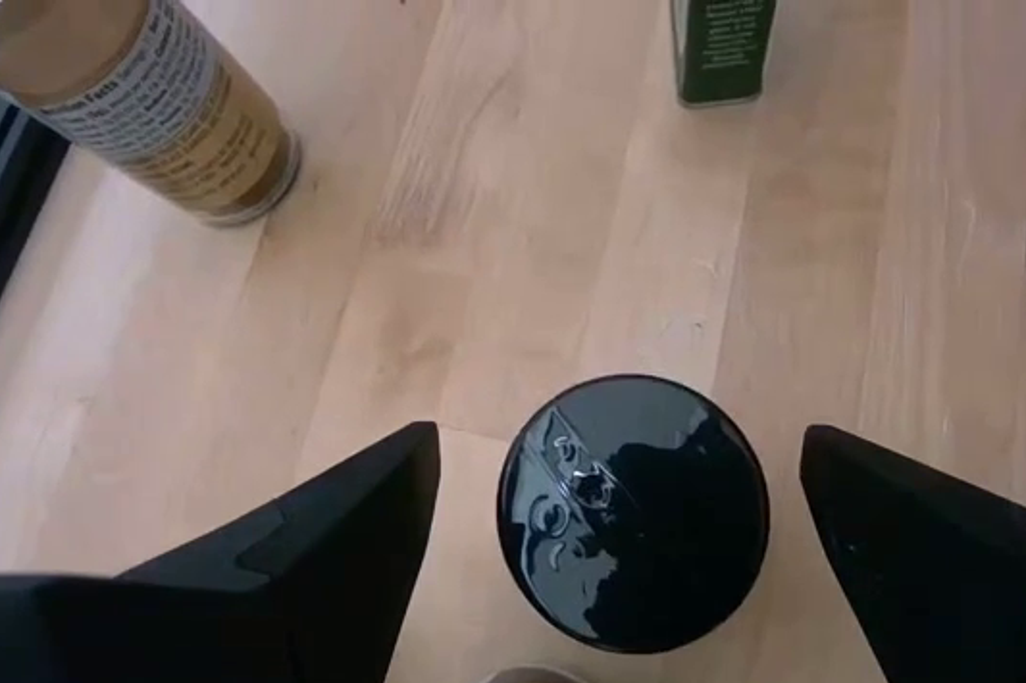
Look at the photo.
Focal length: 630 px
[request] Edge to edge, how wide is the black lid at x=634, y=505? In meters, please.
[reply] 0.044 meters
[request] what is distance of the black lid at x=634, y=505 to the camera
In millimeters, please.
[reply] 98 millimeters
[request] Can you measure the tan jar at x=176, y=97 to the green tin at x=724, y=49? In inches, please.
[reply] 7.1 inches
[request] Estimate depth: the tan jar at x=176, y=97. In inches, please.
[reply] 7.7 inches
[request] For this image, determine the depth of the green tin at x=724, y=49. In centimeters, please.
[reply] 21.0 centimeters
